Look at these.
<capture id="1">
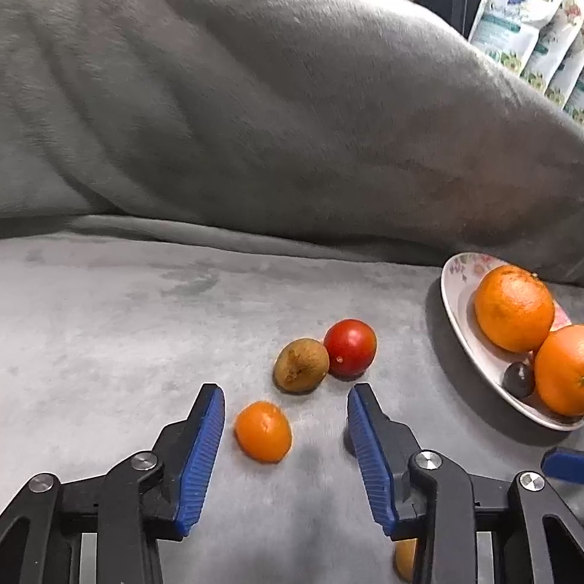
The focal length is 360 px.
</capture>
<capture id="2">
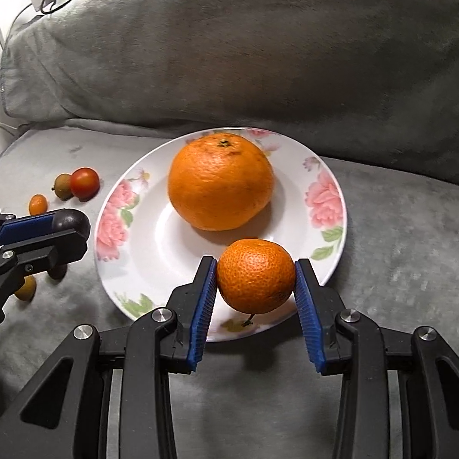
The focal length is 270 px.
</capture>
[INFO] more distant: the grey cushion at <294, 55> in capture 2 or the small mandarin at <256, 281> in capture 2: The grey cushion
